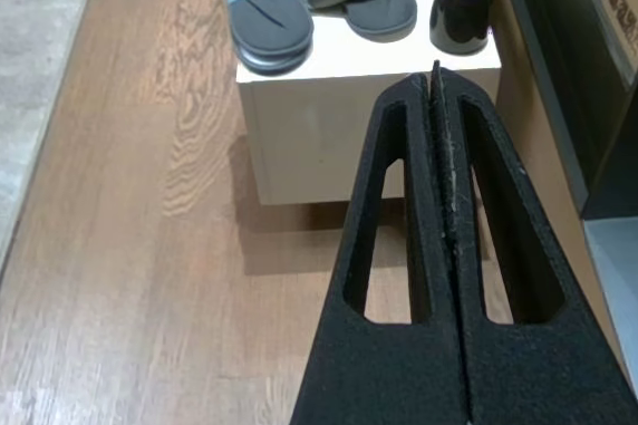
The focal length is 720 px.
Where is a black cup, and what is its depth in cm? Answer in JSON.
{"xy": [463, 12], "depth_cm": 101.9}
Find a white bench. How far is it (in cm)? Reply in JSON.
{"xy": [326, 135], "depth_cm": 111.1}
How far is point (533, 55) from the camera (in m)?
1.067
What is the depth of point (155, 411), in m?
1.097
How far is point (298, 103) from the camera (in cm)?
105.7
